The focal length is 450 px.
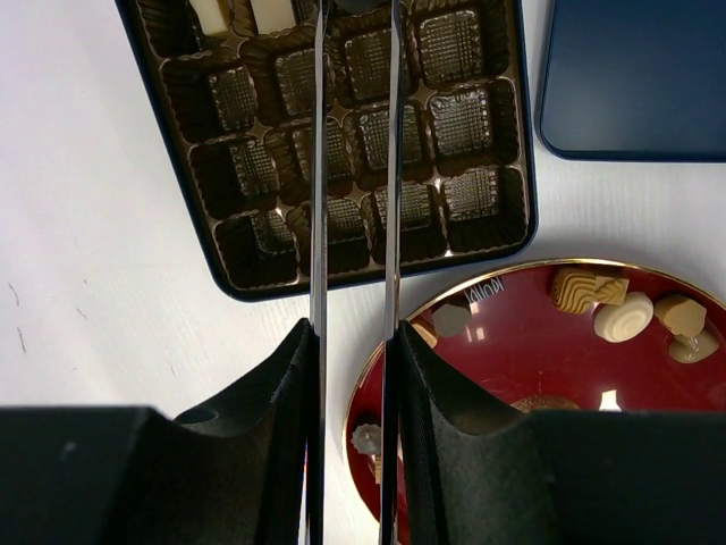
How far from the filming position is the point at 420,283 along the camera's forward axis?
30.8 centimetres

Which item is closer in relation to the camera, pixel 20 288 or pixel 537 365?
pixel 537 365

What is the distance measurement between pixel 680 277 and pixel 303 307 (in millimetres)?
255

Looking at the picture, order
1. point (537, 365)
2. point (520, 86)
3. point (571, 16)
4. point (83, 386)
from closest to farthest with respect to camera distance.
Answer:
point (520, 86) → point (571, 16) → point (537, 365) → point (83, 386)

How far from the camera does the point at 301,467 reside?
0.093 meters

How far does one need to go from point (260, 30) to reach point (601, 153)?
207 mm

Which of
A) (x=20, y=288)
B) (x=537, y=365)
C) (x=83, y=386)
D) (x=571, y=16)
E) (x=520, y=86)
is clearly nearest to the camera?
(x=520, y=86)

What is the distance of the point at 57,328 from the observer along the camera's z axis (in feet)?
1.152

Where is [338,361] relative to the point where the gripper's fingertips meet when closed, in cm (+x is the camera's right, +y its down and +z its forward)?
(-1.6, 4.7, 18.9)

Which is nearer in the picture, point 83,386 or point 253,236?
point 253,236

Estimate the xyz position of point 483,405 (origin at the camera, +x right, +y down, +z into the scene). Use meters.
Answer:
(0.021, 0.023, 0.079)

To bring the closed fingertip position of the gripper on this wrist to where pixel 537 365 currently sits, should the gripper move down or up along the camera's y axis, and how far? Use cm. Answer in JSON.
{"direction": "down", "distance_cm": 4.7}

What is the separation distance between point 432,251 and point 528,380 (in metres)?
0.142

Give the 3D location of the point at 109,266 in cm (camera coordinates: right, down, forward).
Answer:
(-18.8, -0.6, 32.6)

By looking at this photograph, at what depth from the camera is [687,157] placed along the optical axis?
26.2 centimetres

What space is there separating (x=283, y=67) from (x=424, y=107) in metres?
0.093

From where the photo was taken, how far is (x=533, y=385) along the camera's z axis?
32.6 cm

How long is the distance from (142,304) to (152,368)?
5.7cm

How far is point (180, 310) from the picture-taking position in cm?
33.4

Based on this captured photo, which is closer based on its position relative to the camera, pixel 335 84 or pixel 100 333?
pixel 335 84

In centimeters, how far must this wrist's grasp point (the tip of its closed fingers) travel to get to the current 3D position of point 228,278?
13.5

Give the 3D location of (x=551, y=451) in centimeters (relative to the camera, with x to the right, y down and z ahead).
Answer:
(1.4, 1.3, 3.4)

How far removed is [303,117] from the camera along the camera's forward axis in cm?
26.6

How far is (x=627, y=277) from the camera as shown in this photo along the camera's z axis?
28.1cm

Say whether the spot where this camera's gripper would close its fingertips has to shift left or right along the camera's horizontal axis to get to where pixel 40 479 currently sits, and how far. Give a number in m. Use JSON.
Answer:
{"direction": "left", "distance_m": 0.019}

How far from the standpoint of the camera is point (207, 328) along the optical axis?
33.8 cm

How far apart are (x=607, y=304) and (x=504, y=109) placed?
153mm
